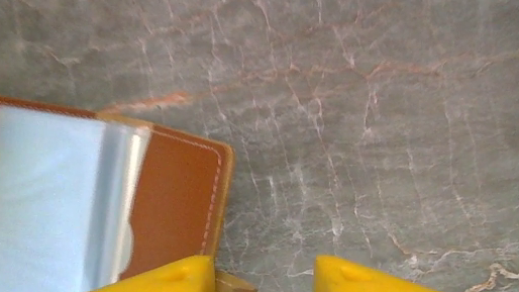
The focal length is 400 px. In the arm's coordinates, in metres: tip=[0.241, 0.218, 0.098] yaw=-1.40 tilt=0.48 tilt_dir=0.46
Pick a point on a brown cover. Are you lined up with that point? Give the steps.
Brown cover: at (186, 172)
Going straight down, the gripper lands at: (293, 206)
Offset right in the image ~ -0.044 m
Offset up in the image ~ 0.016 m
Image right, in the arm's axes = (cos(yaw), sin(yaw)) = (cos(-1.40), sin(-1.40)) = (0.170, -0.985)
Image up, in the arm's axes = (-sin(yaw), cos(yaw)) = (0.985, 0.170)
Move = offset right * image right + offset up * image up = -0.044 * (0.170, -0.985) + 0.016 * (0.985, 0.170) = (0.008, 0.046) m
Goal = tip + move = (0.241, 0.218) + (0.008, 0.046) = (0.249, 0.264) m
Length of the move = sqrt(0.008**2 + 0.046**2) = 0.047 m
Lined up (within 0.02 m)? 0.047 >= 0.02, so no
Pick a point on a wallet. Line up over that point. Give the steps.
Wallet: at (83, 200)
Going straight down, the gripper lands at: (293, 206)
Offset right in the image ~ -0.090 m
Offset up in the image ~ 0.003 m
Image right, in the arm's axes = (cos(yaw), sin(yaw)) = (cos(-1.40), sin(-1.40)) = (0.170, -0.985)
Image up, in the arm's axes = (-sin(yaw), cos(yaw)) = (0.985, 0.170)
Move = offset right * image right + offset up * image up = -0.090 * (0.170, -0.985) + 0.003 * (0.985, 0.170) = (-0.012, 0.089) m
Goal = tip + move = (0.241, 0.218) + (-0.012, 0.089) = (0.229, 0.307) m
Length of the move = sqrt((-0.012)**2 + 0.089**2) = 0.090 m
Already lined up (within 0.02 m)? 0.090 >= 0.02, so no
